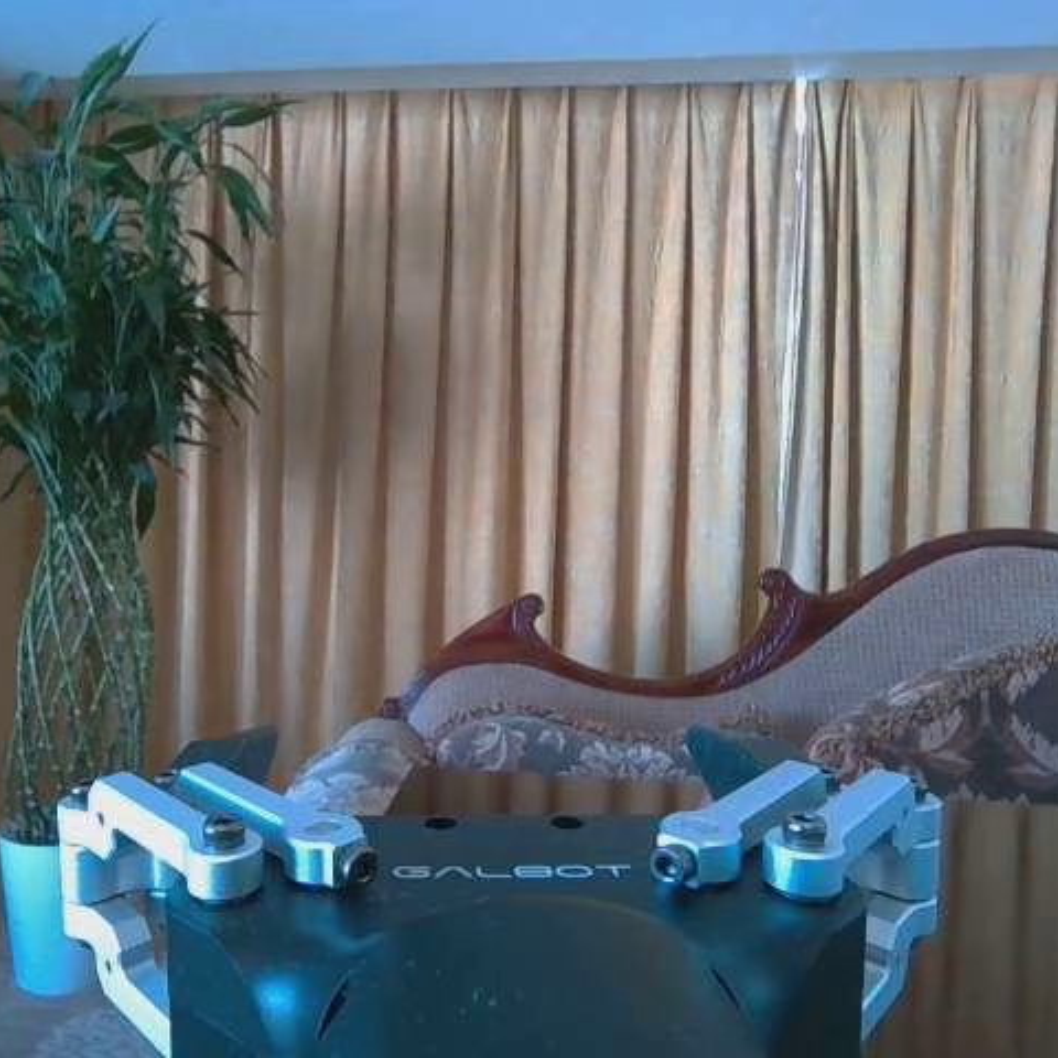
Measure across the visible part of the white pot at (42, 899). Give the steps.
Physical size ≈ 34.5 cm
Endpoints: (33, 844), (58, 994)
Apparent size = √((58 − 33)² + (994 − 844)²) = 152 px
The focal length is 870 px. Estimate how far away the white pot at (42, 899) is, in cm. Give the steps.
Depth = focal length × physical size ÷ apparent size = 870 × 34.5 ÷ 152 = 197.5 cm
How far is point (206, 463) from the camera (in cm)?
264.9
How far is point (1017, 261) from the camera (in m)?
2.422
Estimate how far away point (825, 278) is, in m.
2.455
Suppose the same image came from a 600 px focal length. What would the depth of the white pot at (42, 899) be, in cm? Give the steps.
Depth = focal length × physical size ÷ apparent size = 600 × 34.5 ÷ 152 = 136.2 cm
